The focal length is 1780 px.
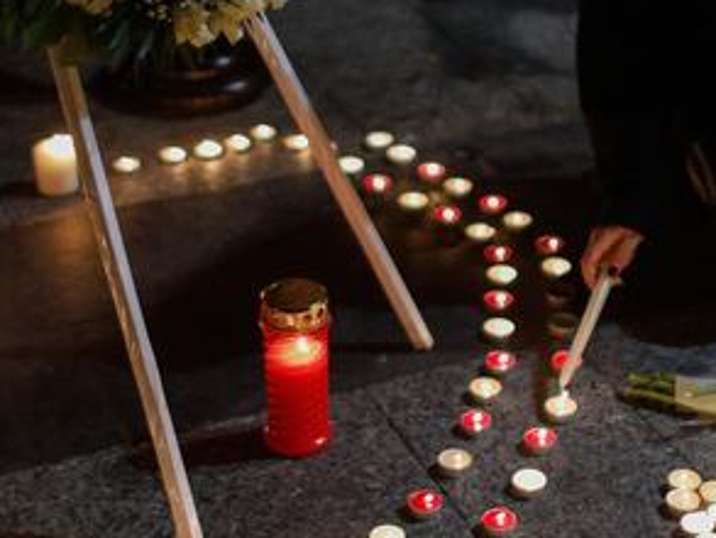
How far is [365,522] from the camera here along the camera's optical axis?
2.81m

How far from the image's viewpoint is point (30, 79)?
4.25 m

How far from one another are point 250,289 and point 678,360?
2.72ft

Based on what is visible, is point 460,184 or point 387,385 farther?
point 460,184

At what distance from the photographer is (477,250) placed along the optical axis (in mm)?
3553

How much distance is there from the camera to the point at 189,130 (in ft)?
13.1

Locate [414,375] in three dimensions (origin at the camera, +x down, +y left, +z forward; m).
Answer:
(0.19, -0.10, 3.17)

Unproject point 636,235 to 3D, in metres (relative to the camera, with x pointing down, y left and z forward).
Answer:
(-0.06, -0.47, 2.98)

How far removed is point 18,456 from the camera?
9.75 feet

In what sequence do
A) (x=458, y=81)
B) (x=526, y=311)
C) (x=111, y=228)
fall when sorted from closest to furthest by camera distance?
1. (x=111, y=228)
2. (x=526, y=311)
3. (x=458, y=81)

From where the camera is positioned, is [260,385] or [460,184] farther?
[460,184]

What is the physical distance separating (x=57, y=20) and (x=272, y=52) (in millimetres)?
360

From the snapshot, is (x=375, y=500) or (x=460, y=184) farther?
(x=460, y=184)

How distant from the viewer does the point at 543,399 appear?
3100mm

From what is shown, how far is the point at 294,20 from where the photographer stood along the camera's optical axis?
4530 mm

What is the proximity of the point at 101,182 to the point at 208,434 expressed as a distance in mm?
489

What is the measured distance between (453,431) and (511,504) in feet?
0.72

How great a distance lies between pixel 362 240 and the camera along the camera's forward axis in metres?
3.13

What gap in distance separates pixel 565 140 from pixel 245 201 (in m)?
0.76

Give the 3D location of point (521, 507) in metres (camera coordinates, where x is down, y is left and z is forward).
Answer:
(0.38, -0.26, 2.84)

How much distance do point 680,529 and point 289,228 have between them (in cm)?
118

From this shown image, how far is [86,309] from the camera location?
3.36 m

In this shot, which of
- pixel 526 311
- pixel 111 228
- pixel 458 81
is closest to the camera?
pixel 111 228
